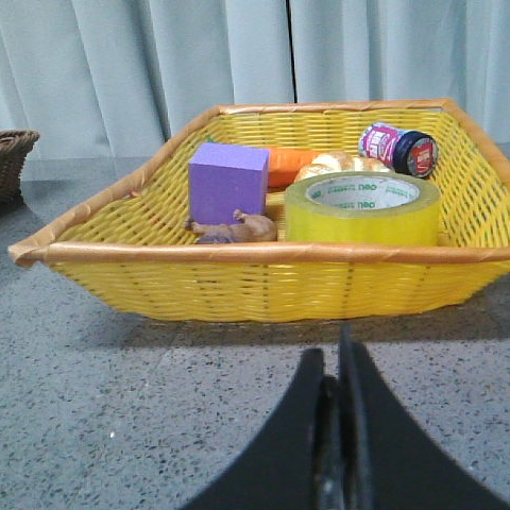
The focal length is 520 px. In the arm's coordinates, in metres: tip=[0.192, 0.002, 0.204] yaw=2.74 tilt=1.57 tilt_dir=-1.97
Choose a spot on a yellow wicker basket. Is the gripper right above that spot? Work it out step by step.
Yellow wicker basket: pixel (286, 278)
Going straight down, the gripper lands: below the image
Gap right in the image ~ -0.030 m
Gap up in the image ~ 0.166 m
Image right, in the arm's axes = (cos(yaw), sin(yaw)) = (cos(2.74), sin(2.74)) = (-0.920, 0.391)
Image up, in the arm's axes = (-sin(yaw), cos(yaw)) = (-0.391, -0.920)
Move = gap right * image right + gap up * image up = -0.030 * (-0.920, 0.391) + 0.166 * (-0.391, -0.920) = (-0.037, -0.164) m
New position = tip + move = (0.192, 0.002) + (-0.037, -0.164) = (0.155, -0.162) m
Distance to move = sqrt((-0.037)**2 + (-0.164)**2) = 0.168 m
Lined up (within 0.02 m)? 0.168 >= 0.02, so no
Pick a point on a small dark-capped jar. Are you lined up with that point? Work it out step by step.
Small dark-capped jar: pixel (398, 148)
Going straight down, the gripper lands: below the image
Gap right in the image ~ 0.064 m
Gap up in the image ~ 0.427 m
Image right, in the arm's axes = (cos(yaw), sin(yaw)) = (cos(2.74), sin(2.74)) = (-0.920, 0.391)
Image up, in the arm's axes = (-sin(yaw), cos(yaw)) = (-0.391, -0.920)
Move = gap right * image right + gap up * image up = 0.064 * (-0.920, 0.391) + 0.427 * (-0.391, -0.920) = (-0.226, -0.368) m
New position = tip + move = (0.192, 0.002) + (-0.226, -0.368) = (-0.034, -0.366) m
Distance to move = sqrt((-0.226)**2 + (-0.368)**2) = 0.432 m
Lined up (within 0.02 m)? 0.432 >= 0.02, so no
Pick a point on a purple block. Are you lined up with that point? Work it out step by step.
Purple block: pixel (227, 181)
Going straight down, the gripper lands: below the image
Gap right in the image ~ -0.088 m
Gap up in the image ~ 0.320 m
Image right, in the arm's axes = (cos(yaw), sin(yaw)) = (cos(2.74), sin(2.74)) = (-0.920, 0.391)
Image up, in the arm's axes = (-sin(yaw), cos(yaw)) = (-0.391, -0.920)
Move = gap right * image right + gap up * image up = -0.088 * (-0.920, 0.391) + 0.320 * (-0.391, -0.920) = (-0.044, -0.329) m
New position = tip + move = (0.192, 0.002) + (-0.044, -0.329) = (0.148, -0.327) m
Distance to move = sqrt((-0.044)**2 + (-0.329)**2) = 0.332 m
Lined up (within 0.02 m)? 0.332 >= 0.02, so no
